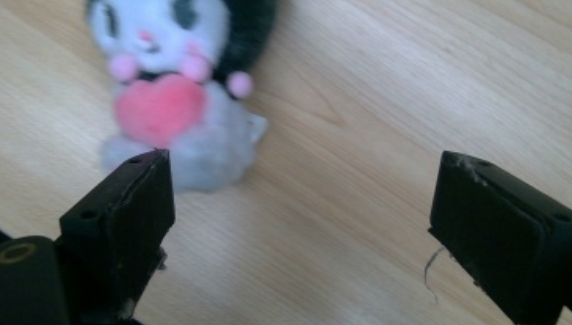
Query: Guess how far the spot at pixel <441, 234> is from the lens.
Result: Looking through the camera, the spot at pixel <441, 234> is about 9.3 cm away.
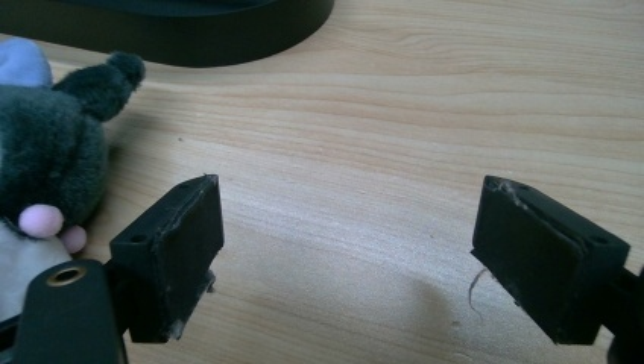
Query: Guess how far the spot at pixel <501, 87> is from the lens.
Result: Looking through the camera, the spot at pixel <501, 87> is about 17.3 cm away.
